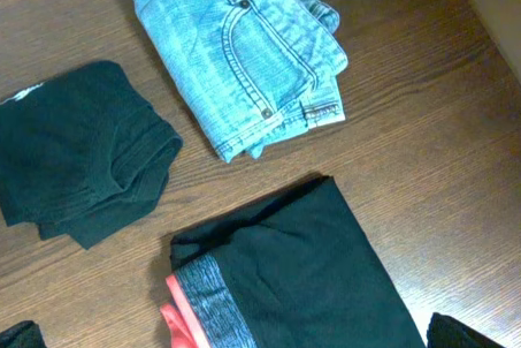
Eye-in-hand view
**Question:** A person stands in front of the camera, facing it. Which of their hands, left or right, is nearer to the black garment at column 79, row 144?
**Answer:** right

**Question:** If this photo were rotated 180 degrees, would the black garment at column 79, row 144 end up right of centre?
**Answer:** yes

